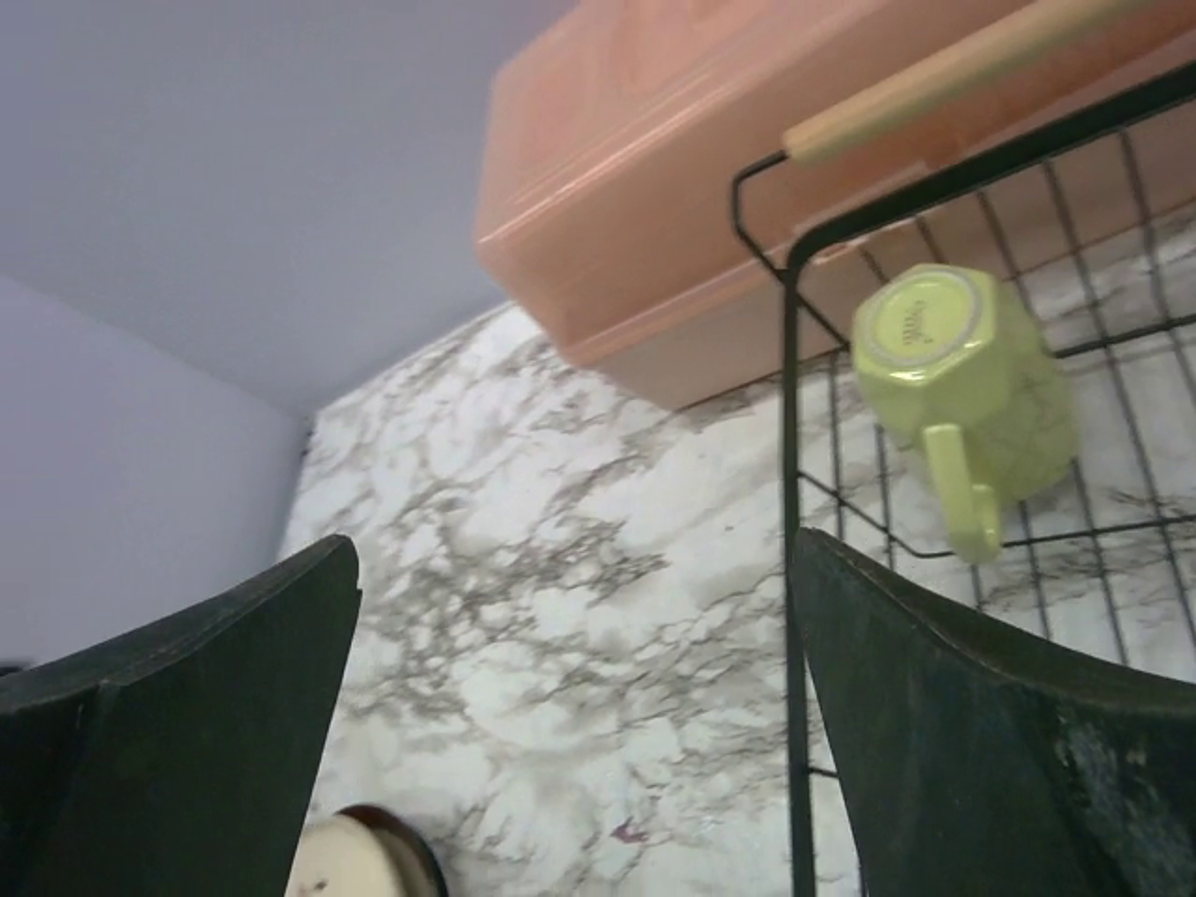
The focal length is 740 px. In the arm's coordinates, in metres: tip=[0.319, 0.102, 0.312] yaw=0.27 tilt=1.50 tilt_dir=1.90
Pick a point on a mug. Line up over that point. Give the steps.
Mug: pixel (965, 387)
Spot straight below the gripper: (981, 774)
Error right in the picture ≈ 0.063 m (measured in the arm's xy plane; from this camera angle, the point appears left of the landing spot)
Error up in the picture ≈ 0.122 m
Picture right, in the arm's axes = (cos(yaw), sin(yaw)) = (cos(0.27), sin(0.27)) = (0.964, 0.267)
Picture up, in the arm's axes = (-sin(yaw), cos(yaw)) = (-0.267, 0.964)
Move = error right * picture right + error up * picture up = 0.063 * (0.964, 0.267) + 0.122 * (-0.267, 0.964) = (0.028, 0.134) m
Target = tip + move = (0.319, 0.102) + (0.028, 0.134) = (0.347, 0.236) m
Length of the move = sqrt(0.028^2 + 0.134^2) = 0.137 m
Lined up to begin with (within 0.02 m)? 0.137 >= 0.02, so no
